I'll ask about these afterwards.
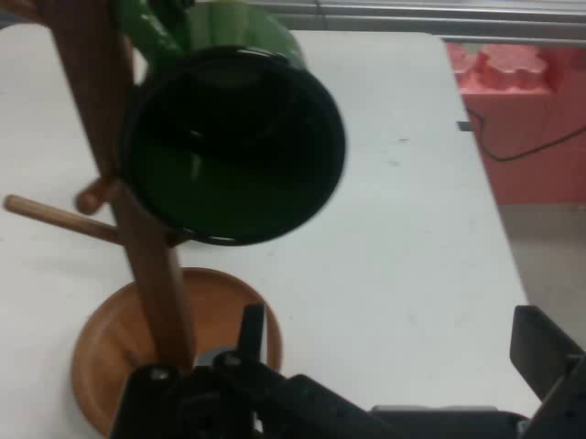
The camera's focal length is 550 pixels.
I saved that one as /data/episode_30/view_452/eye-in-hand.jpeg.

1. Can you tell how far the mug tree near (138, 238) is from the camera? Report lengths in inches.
Approx. 11.4 inches
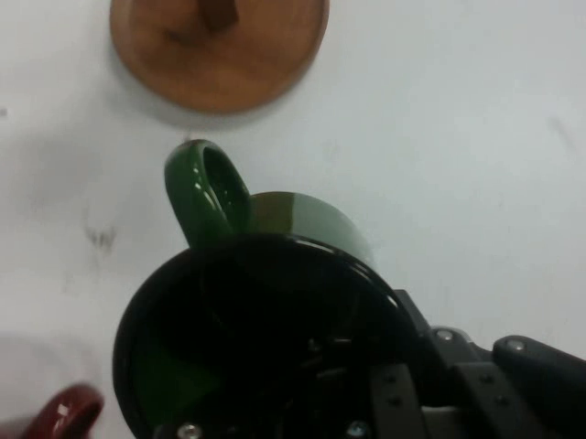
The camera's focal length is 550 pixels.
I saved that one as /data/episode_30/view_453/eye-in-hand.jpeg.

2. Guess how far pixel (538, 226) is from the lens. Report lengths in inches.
Approx. 13.3 inches
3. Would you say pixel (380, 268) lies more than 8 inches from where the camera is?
Yes
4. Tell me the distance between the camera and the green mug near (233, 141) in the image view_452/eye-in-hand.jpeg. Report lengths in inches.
Approx. 10.8 inches
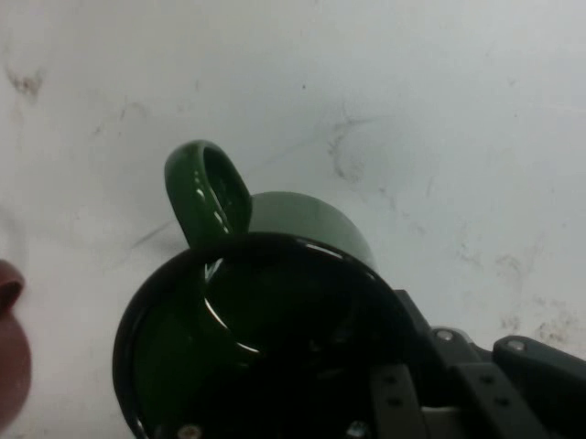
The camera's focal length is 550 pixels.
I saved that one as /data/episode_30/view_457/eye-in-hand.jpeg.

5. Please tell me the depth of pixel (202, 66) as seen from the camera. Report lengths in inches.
Approx. 11.3 inches
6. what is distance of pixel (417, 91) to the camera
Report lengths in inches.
Approx. 11.2 inches
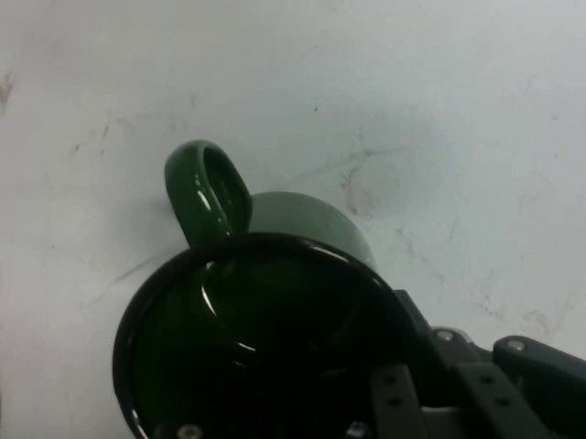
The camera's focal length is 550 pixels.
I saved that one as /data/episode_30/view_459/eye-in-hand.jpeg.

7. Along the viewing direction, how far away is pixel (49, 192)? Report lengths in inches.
Approx. 10.0 inches
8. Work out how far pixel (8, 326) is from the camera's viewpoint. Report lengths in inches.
Approx. 10.3 inches
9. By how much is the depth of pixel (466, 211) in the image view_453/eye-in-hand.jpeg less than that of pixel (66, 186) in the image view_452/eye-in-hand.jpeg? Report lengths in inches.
7.8 inches
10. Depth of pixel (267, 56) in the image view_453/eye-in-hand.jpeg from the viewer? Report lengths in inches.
Approx. 14.6 inches
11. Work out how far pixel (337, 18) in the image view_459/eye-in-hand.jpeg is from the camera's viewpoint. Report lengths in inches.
Approx. 9.6 inches
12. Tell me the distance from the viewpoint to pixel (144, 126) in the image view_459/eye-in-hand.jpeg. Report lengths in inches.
Approx. 9.8 inches
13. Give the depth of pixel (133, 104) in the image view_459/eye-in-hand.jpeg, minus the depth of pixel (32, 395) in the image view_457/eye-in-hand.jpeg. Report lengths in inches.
-1.9 inches
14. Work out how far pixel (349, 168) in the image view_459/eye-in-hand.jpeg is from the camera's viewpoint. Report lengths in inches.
Approx. 9.8 inches
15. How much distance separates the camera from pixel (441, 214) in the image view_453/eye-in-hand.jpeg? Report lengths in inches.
Approx. 13.6 inches
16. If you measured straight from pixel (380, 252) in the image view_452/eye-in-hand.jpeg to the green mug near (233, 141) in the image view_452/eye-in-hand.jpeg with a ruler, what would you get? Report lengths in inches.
Approx. 9.6 inches
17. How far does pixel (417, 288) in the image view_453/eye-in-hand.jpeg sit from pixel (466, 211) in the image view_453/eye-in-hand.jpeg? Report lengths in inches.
Approx. 2.3 inches
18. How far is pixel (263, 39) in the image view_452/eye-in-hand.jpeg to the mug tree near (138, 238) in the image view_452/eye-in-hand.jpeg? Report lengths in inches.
Approx. 5.3 inches
